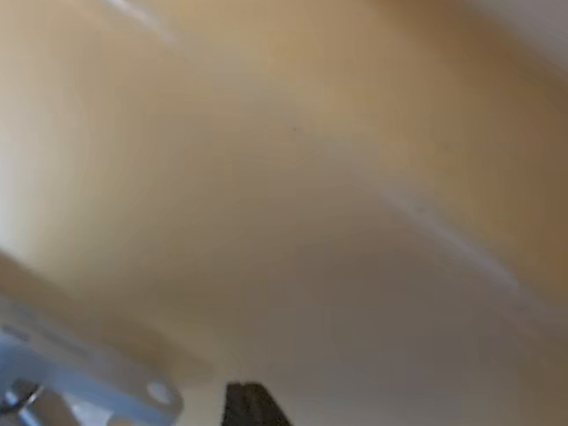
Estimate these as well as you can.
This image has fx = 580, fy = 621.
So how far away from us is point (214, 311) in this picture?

11.9 centimeters.

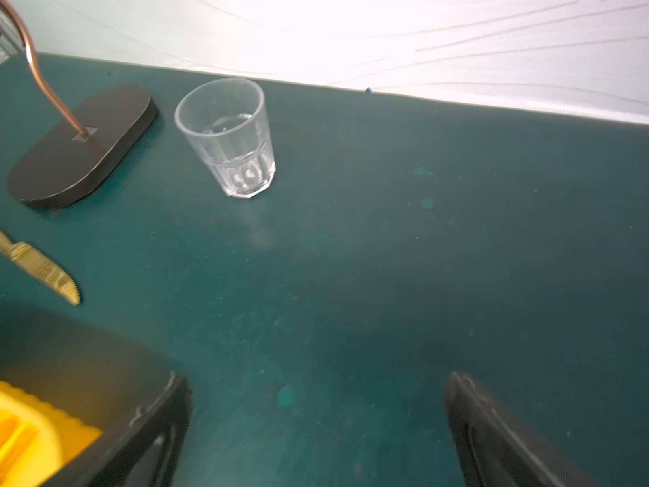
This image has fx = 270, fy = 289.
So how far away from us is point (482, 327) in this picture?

23.8 centimeters.

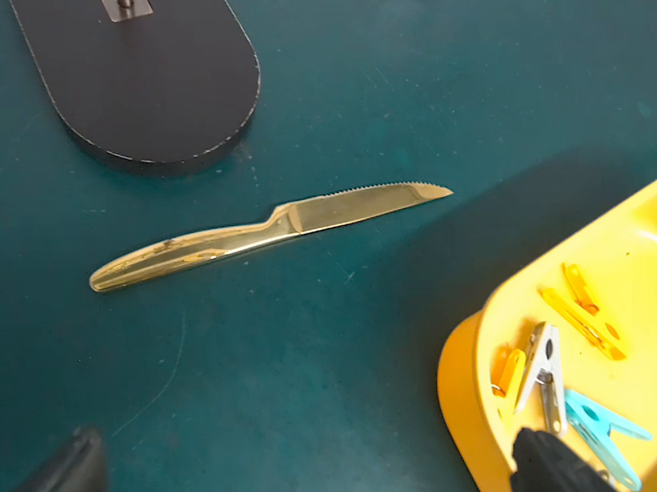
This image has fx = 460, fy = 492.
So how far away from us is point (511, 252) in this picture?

29.5 centimeters.

